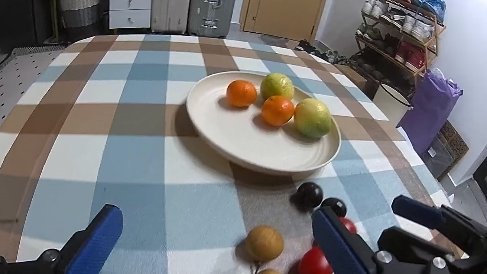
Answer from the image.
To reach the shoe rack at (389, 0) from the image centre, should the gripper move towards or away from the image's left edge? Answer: away from
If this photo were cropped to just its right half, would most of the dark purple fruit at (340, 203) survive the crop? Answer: yes
